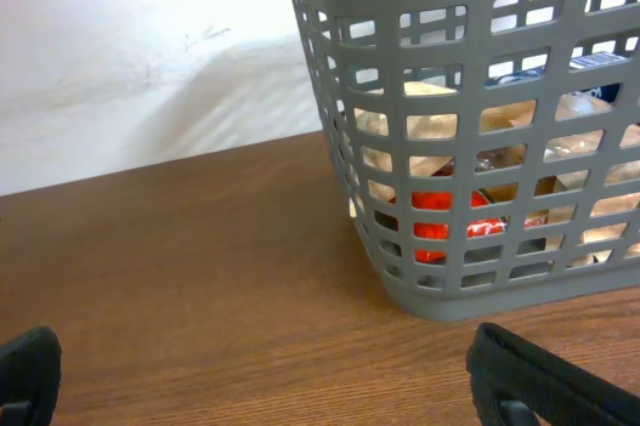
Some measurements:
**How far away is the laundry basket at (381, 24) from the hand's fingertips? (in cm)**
Approximately 13.9 centimetres.

